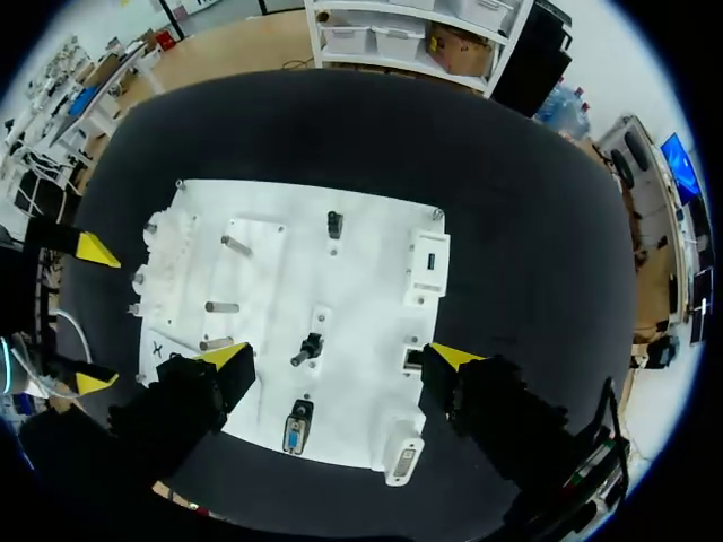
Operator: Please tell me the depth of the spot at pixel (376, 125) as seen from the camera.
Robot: about 23.3 centimeters
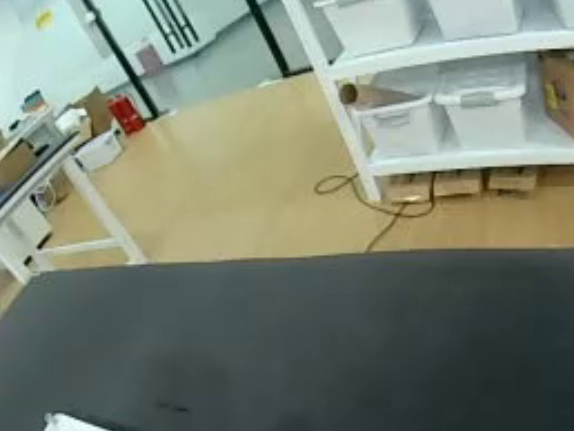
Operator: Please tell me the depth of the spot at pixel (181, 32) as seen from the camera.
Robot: about 339.8 centimeters
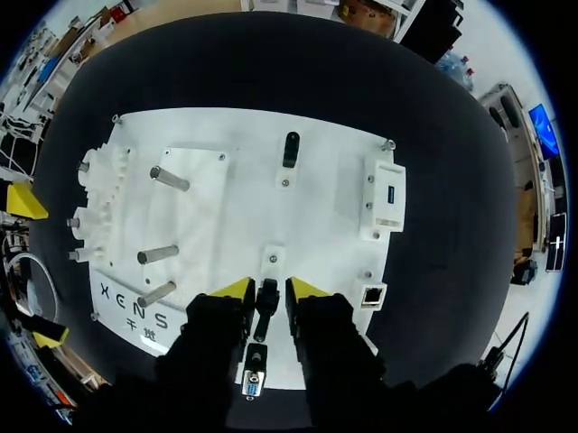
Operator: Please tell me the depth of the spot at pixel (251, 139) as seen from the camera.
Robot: about 14.0 centimeters
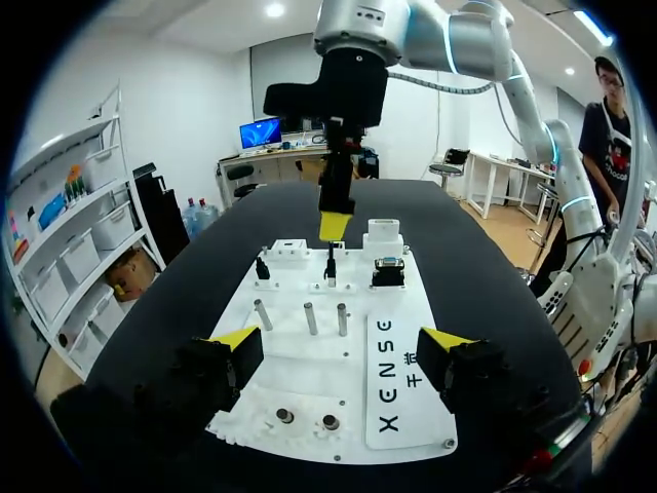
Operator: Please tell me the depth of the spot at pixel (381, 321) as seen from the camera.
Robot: about 22.4 centimeters
